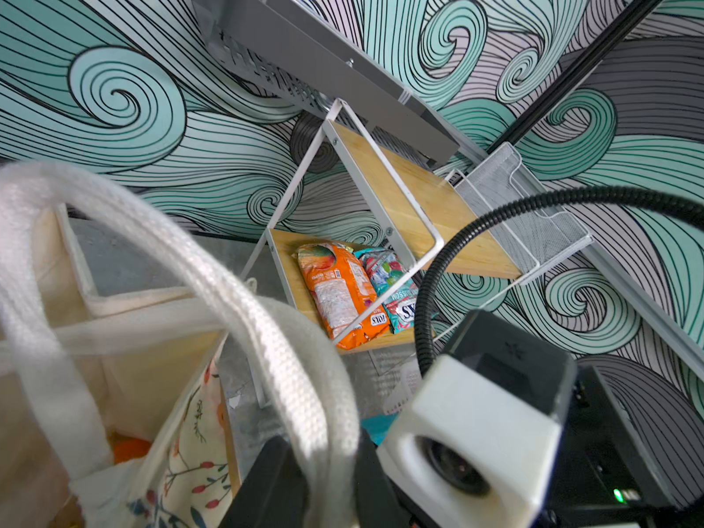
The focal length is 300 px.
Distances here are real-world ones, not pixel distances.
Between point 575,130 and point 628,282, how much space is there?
32.5cm

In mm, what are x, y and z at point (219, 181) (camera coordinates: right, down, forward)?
(-252, -144, 540)

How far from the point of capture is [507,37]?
0.583m

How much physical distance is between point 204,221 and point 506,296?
73.2 cm

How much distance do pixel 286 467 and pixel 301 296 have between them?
0.327 metres

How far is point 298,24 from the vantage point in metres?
0.376

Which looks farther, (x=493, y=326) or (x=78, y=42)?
(x=78, y=42)

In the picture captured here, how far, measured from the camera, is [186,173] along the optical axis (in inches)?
19.52

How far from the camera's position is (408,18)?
475mm

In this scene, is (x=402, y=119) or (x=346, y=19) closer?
(x=402, y=119)

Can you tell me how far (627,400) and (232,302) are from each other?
2.706 feet

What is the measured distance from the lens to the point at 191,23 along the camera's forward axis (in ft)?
1.179

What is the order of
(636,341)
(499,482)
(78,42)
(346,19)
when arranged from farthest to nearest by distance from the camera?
1. (636,341)
2. (346,19)
3. (78,42)
4. (499,482)

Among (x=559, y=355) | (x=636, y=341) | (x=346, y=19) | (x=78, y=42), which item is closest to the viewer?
(x=559, y=355)

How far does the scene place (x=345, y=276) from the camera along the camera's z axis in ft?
1.426

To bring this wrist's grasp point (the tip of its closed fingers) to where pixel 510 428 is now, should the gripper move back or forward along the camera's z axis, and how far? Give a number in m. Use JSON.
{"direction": "back", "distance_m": 0.023}

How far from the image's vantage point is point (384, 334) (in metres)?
0.457

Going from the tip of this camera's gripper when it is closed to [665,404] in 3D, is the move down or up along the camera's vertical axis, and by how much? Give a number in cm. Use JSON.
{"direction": "down", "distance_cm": 18.7}

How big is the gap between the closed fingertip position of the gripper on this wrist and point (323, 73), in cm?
32.4

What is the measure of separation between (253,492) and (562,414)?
72mm

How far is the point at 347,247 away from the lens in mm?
505

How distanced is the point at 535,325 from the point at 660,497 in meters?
0.706

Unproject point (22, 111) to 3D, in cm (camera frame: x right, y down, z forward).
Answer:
(-41.4, -17.9, 33.7)

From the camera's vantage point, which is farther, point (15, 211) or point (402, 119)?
point (402, 119)

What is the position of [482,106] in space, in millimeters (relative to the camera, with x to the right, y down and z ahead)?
(283, -322, 691)

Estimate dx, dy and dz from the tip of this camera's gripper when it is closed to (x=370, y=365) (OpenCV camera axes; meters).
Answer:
(0.045, 0.152, 0.547)

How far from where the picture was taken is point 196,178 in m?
0.514
